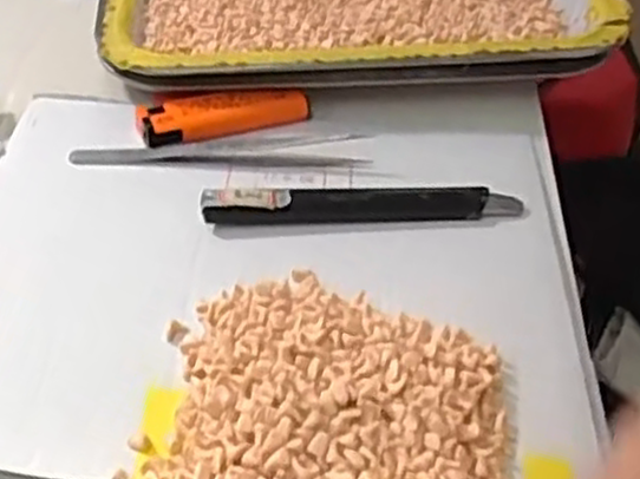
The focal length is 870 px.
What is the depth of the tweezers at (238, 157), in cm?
39.3
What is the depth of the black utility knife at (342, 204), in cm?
36.6
